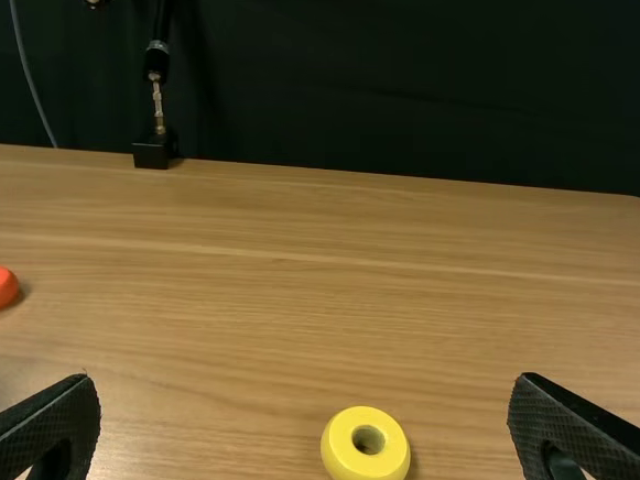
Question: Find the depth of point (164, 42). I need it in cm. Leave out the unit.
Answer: 57.2

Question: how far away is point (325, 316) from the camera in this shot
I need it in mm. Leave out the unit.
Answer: 349

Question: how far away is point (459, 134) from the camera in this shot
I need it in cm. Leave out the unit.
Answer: 67.8

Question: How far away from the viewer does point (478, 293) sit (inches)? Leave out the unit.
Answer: 15.6

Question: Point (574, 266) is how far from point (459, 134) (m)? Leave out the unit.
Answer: 0.302

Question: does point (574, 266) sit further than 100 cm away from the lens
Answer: no

